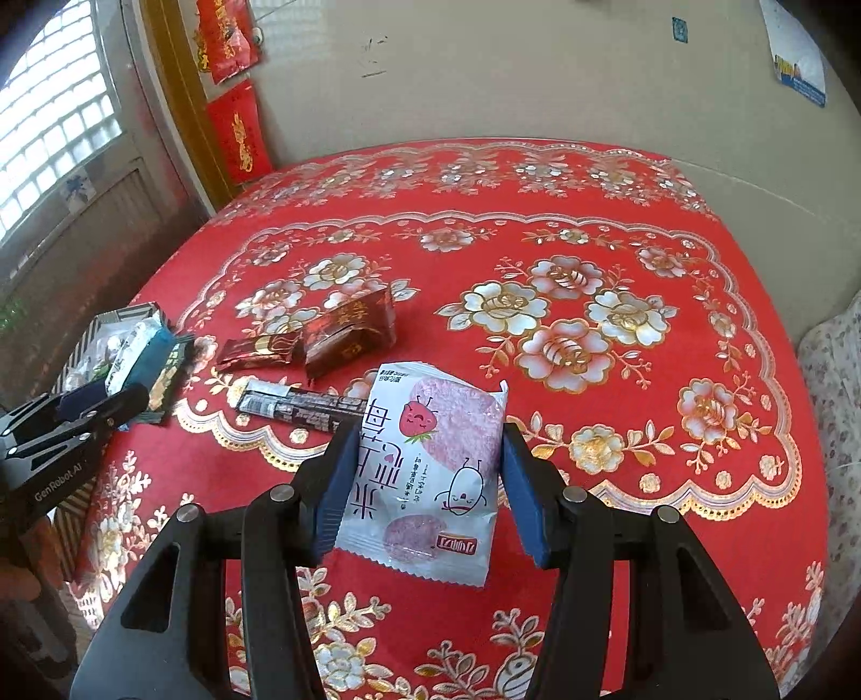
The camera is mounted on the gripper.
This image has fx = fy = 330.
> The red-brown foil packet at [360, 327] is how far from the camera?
Approximately 199 mm
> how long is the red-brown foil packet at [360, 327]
Approximately 63 mm
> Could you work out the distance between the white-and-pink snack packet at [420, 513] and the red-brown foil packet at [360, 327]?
Approximately 126 mm
